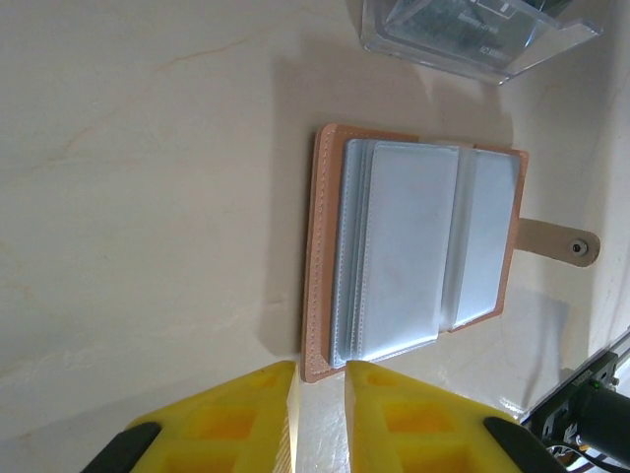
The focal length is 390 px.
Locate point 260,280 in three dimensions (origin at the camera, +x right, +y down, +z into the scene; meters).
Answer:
(-0.020, 0.016, 0.143)

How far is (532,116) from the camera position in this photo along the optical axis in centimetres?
23.9

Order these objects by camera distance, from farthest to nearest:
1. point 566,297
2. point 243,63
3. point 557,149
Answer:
point 566,297 > point 557,149 > point 243,63

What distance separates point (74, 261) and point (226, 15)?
0.08 metres

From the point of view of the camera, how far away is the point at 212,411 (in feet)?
0.23

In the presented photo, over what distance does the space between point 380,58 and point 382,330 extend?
115 mm

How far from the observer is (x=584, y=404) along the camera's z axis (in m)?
0.39

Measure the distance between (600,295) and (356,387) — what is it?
1.416ft

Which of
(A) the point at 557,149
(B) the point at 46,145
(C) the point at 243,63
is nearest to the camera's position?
(B) the point at 46,145

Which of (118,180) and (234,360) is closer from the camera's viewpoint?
(118,180)

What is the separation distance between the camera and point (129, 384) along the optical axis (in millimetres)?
121

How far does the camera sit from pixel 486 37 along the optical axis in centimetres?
16.9

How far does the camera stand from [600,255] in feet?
1.22

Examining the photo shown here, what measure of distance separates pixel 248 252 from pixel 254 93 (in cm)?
5.4

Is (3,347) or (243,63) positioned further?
(243,63)

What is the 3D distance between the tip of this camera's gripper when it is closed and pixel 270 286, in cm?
5.8

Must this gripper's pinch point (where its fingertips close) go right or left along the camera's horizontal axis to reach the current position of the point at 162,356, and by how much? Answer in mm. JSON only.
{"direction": "left", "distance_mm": 51}

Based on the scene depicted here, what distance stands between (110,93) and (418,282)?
14.3cm

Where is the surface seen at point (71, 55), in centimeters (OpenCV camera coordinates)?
(-6.1, -4.5, 9.6)

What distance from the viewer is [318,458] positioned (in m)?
0.18

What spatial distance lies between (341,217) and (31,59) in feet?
0.34

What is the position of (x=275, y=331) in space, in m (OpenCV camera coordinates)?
(-0.016, 0.037, 0.151)

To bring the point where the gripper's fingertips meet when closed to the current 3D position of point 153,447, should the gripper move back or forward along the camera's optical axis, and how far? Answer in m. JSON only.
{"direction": "back", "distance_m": 0.036}

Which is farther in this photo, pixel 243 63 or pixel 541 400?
pixel 541 400

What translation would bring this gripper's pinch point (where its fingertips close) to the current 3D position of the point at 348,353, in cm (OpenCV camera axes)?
(1.3, 1.5, 7.3)

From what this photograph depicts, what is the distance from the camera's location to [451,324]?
0.21m

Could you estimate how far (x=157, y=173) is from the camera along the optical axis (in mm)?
114
